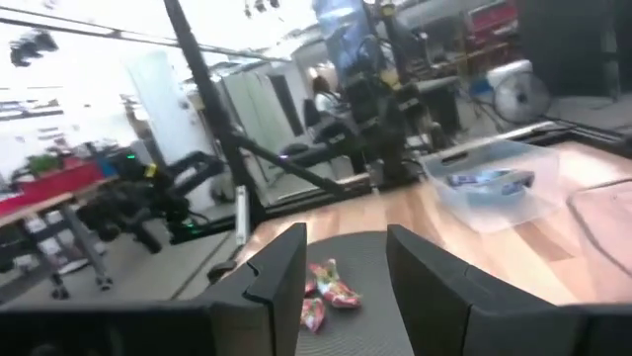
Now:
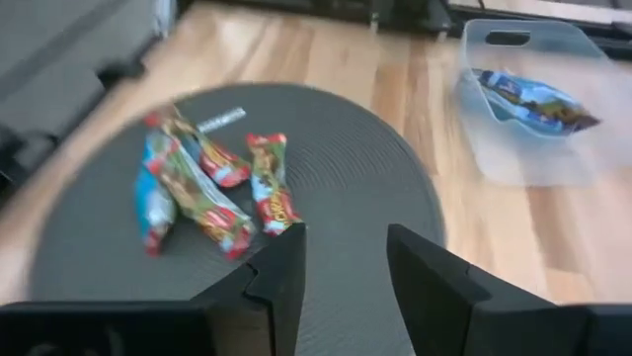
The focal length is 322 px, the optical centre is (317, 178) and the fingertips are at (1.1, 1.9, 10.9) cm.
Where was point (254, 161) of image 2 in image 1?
[316, 275]
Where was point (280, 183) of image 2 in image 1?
[337, 280]
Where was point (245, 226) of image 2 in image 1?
[319, 303]
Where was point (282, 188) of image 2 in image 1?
[339, 281]
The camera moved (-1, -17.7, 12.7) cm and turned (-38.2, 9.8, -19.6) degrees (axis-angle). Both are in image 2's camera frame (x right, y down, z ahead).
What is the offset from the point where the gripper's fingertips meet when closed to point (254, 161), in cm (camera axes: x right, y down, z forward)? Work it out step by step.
In image 1: (316, 275)
Lens distortion: small
Corrected for the turn = (316, 275) rotated by (38.2, -9.8, 19.6) degrees = (263, 38)
Parallax in y = 38 - 161 = -123 px
Pixels from centre = 38 - 178 = -140 px
Depth = (focal length · move down - pixels from centre · move ahead) / parallax = (322 · (-17.7) - (-140) · 12.7) / (-123) = (-5699.4 - (-1778)) / (-123) = -3921.4 / (-123) = 31.9 cm
Right of the camera = (x - centre x) · depth / focal length = (254 - 317) · 31.9 / 322 = -6.2 cm
Down from the camera = (y - centre y) · depth / focal length = (161 - 178) · 31.9 / 322 = -1.7 cm
From the fingertips = (right, down, depth) - fingertips = (-6.2, -1.7, 31.9) - (1.1, 1.9, 10.9) = (-7.3, -3.6, 21.0) cm
Between the fingers? no
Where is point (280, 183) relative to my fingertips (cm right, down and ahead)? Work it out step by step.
In image 1: (337, 280)
Lens distortion: small
Corrected for the turn = (337, 280) rotated by (38.2, -9.8, 19.6) degrees = (283, 51)
Parallax in y = 51 - 183 = -132 px
Pixels from centre = 51 - 178 = -127 px
Depth = (focal length · move down - pixels from centre · move ahead) / parallax = (322 · (-17.7) - (-127) · 12.7) / (-132) = (-5699.4 - (-1612.9)) / (-132) = -4086.5 / (-132) = 31.0 cm
Right of the camera = (x - centre x) · depth / focal length = (280 - 317) · 31.0 / 322 = -3.6 cm
Down from the camera = (y - centre y) · depth / focal length = (183 - 178) · 31.0 / 322 = 0.5 cm
From the fingertips = (right, down, depth) - fingertips = (-3.6, 0.5, 31.0) - (1.1, 1.9, 10.9) = (-4.7, -1.4, 20.1) cm
Between the fingers? no
